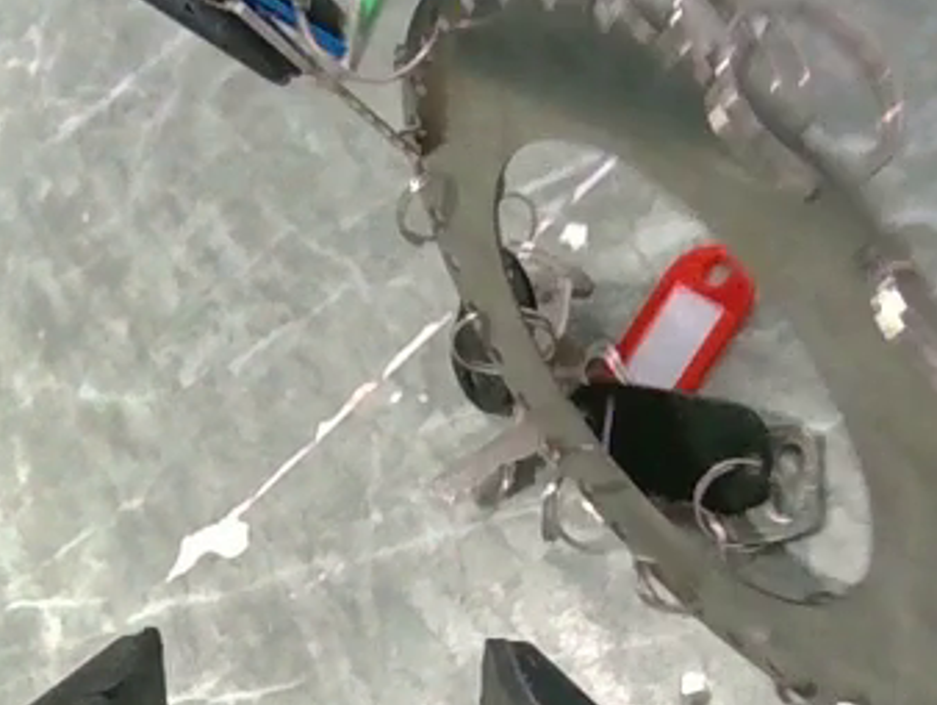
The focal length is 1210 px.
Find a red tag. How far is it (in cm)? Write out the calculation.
Position in the image: (705, 298)
Endpoints: (651, 298), (723, 349)
Apparent size = √((723 − 651)² + (349 − 298)²) = 88 px
Actual size ≈ 1.9 cm
Depth = focal length × actual size / apparent size = 1210 × 1.9 / 88 = 26.1 cm
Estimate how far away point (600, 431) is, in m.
0.25
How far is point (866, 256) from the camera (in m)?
0.13
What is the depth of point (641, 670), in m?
0.25
